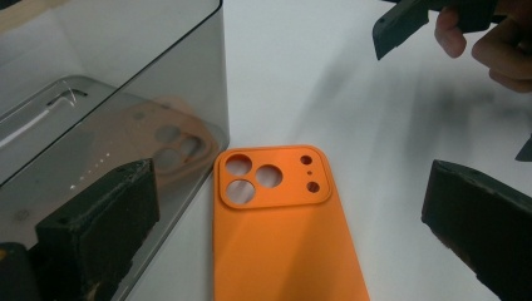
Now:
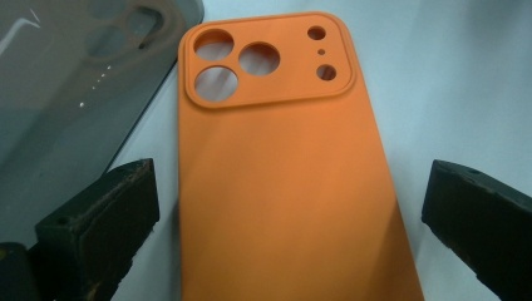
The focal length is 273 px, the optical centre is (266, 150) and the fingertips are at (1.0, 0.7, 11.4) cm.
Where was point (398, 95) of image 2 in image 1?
[361, 203]
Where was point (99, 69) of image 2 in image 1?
[160, 178]
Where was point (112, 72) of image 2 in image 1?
[167, 179]
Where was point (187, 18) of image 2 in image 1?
[219, 144]
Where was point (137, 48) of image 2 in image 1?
[183, 162]
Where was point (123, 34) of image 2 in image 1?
[177, 154]
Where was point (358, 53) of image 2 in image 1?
[333, 174]
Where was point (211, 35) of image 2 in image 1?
[236, 158]
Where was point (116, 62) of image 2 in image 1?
[169, 172]
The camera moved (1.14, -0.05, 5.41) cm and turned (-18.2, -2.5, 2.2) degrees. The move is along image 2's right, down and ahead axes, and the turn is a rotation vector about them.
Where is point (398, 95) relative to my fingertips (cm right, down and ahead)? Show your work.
In image 1: (361, 203)
Lens distortion: small
Corrected for the turn = (361, 203) rotated by (18.2, 2.5, -2.2) degrees = (374, 112)
Disparity in x = 374 - 398 = -24 px
Pixels from centre = 374 - 266 = 108 px
Depth = (focal length * move right - pixels from centre * move ahead) / disparity = (273 * 1.14 - 108 * 5.41) / (-24) = (311.22 - 584.28) / (-24) = -273.06 / (-24) = 11.4 cm
Right of the camera = (x - centre x) * depth / focal length = (398 - 266) * 11.4 / 273 = 5.5 cm
Down from the camera = (y - centre y) * depth / focal length = (95 - 150) * 11.4 / 273 = -2.3 cm
Offset = (right, down, depth) - fingertips = (5.5, -2.3, 11.4) - (1.0, 0.7, 11.4) = (4.5, -3.0, 0.0) cm
If I closed now, would that point be between the fingertips? no
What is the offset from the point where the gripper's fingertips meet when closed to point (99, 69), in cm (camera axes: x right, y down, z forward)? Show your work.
In image 1: (160, 178)
Lens distortion: small
Corrected for the turn = (160, 178) rotated by (18.2, 2.5, -2.2) degrees = (171, 94)
Disparity in x = 171 - 99 = 72 px
Pixels from centre = 171 - 266 = -95 px
Depth = (focal length * move right - pixels from centre * move ahead) / disparity = (273 * 1.14 - (-95) * 5.41) / 72 = (311.22 - (-513.95)) / 72 = 825.17 / 72 = 11.5 cm
Right of the camera = (x - centre x) * depth / focal length = (99 - 266) * 11.5 / 273 = -7.0 cm
Down from the camera = (y - centre y) * depth / focal length = (69 - 150) * 11.5 / 273 = -3.4 cm
Offset = (right, down, depth) - fingertips = (-7.0, -3.4, 11.5) - (1.0, 0.7, 11.4) = (-8.0, -4.1, 0.1) cm
If I closed now, would that point be between the fingertips? no
